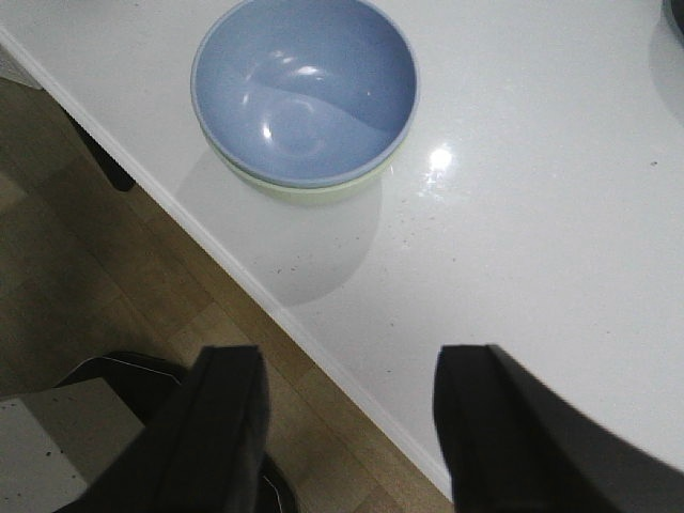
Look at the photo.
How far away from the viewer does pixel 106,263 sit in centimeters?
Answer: Close to 116.5 centimetres.
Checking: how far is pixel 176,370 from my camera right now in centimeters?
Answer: It's about 105.6 centimetres away.
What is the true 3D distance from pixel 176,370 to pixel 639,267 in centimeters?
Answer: Straight line: 90.8 centimetres.
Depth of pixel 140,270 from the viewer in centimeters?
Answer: Looks like 116.1 centimetres.
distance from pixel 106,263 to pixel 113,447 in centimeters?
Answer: Around 53.3 centimetres, point to point.
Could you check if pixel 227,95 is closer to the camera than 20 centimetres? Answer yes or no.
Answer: No.
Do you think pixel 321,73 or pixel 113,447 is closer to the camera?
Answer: Pixel 321,73, I think.
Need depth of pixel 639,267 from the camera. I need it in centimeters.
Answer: That's 35.3 centimetres.
